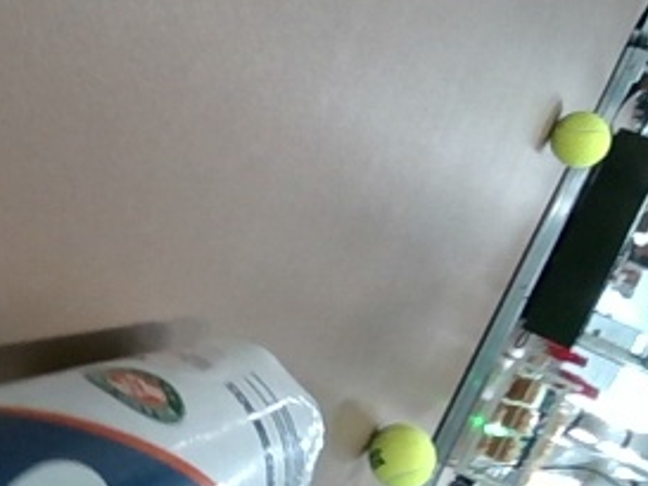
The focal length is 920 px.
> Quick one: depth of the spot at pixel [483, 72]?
Roughly 663 mm.
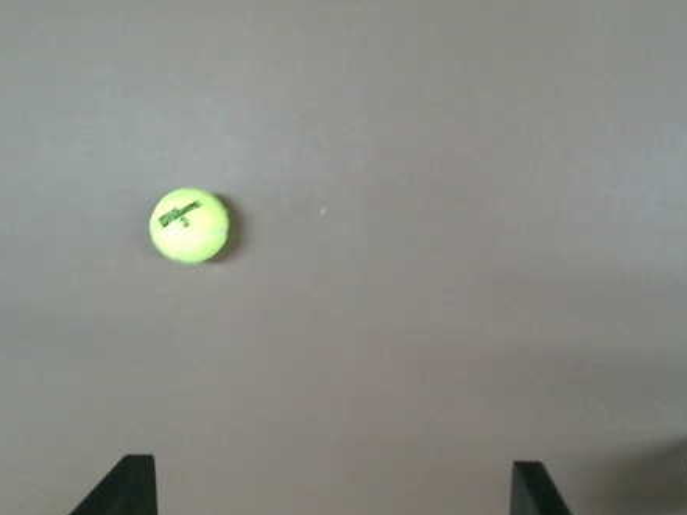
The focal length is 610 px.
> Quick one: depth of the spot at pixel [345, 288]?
Roughly 594 mm.
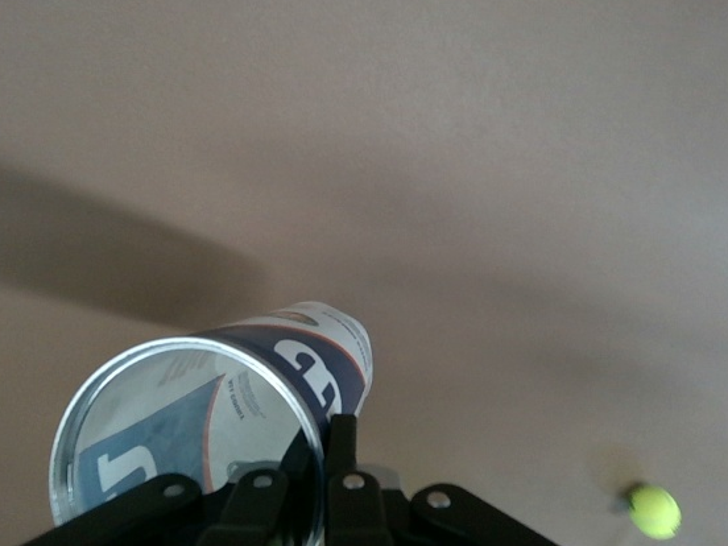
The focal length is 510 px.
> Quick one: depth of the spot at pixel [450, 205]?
Roughly 442 mm.
